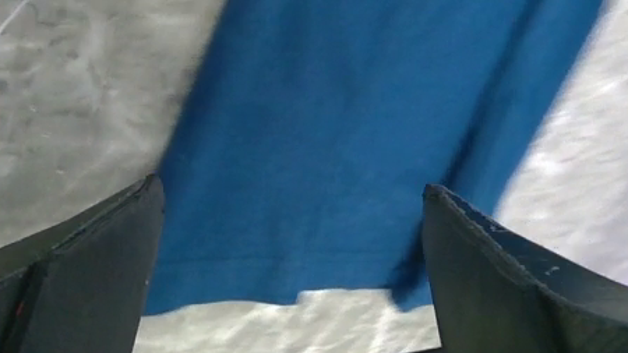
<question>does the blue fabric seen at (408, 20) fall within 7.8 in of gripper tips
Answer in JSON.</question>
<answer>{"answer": true}</answer>
